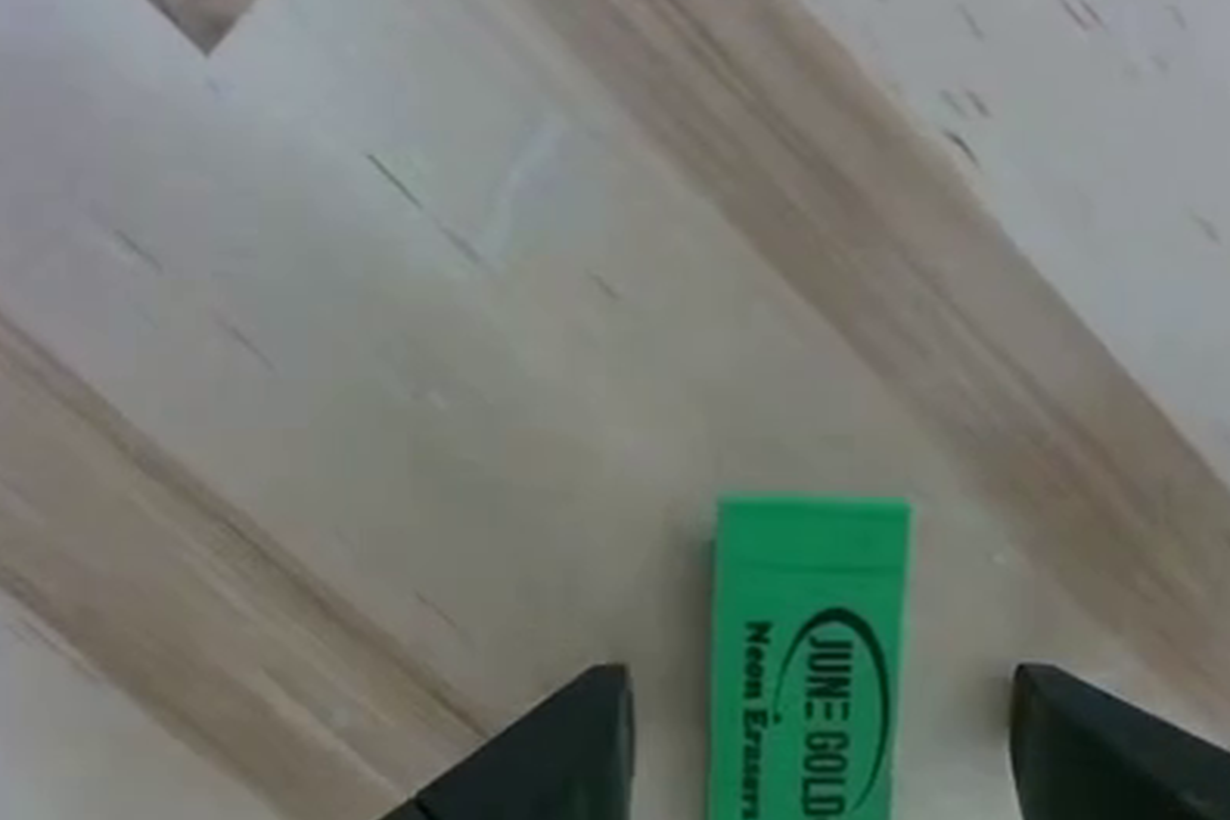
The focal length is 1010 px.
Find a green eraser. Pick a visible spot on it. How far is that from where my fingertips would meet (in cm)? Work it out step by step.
Where the fingertips would meet: at (851, 707), depth ≈ 10.9 cm
Green eraser: at (809, 697), depth ≈ 10.5 cm
Ahead = object depth - fingertip depth = 10.5 - 10.9 = -0.4 cm
Right of the fingertips ≈ -0.5 cm
Down from the fingertips ≈ -0.2 cm
Distance = sqrt(ahead^2 + right^2 + down^2) = sqrt((-0.4)^2 + (-0.5)^2 + (-0.2)^2) = 0.7 cm
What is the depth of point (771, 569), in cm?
10.2
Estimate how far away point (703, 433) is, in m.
0.104
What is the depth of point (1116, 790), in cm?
8.4
